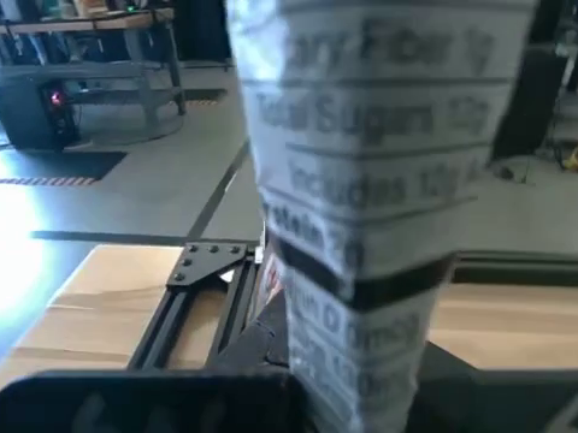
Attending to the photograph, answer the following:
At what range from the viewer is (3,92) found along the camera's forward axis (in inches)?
106.97

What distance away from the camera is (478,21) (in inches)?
1.62

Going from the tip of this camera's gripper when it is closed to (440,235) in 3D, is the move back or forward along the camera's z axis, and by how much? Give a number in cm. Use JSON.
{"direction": "back", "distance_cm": 6.0}

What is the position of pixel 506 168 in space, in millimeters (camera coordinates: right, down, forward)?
(1257, -275, 2280)

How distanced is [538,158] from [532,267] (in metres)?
2.44

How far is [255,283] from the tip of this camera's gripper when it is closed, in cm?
23.9

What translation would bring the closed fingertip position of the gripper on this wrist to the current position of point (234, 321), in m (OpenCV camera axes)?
(-0.051, 0.064, 0.200)

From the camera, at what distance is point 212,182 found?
2.30m

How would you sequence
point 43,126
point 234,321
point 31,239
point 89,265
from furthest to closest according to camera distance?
point 43,126
point 31,239
point 89,265
point 234,321

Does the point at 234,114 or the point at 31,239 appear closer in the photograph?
the point at 31,239

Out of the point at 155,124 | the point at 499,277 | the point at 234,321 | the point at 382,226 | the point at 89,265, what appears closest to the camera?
the point at 382,226

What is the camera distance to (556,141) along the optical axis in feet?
8.21

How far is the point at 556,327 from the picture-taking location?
30.6 centimetres

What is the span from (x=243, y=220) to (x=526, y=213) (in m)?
1.38

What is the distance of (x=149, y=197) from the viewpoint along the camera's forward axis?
217.9cm

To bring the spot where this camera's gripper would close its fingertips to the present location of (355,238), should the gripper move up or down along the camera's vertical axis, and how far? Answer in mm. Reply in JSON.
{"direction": "up", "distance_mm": 17}

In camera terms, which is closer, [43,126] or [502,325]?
[502,325]

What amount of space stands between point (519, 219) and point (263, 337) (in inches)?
82.79

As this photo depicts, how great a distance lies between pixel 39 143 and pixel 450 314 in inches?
130.69

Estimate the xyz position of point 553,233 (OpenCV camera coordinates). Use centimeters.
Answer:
(117.8, 7.8, 175.5)

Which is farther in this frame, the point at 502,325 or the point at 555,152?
the point at 555,152

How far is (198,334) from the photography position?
311mm

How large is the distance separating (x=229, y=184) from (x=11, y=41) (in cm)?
228.5

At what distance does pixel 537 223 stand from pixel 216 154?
74.35 inches

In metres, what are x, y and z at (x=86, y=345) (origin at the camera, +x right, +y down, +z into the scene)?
(-0.162, 0.103, 0.303)

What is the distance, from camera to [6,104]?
9.044 ft

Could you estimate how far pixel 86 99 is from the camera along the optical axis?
3.36 metres
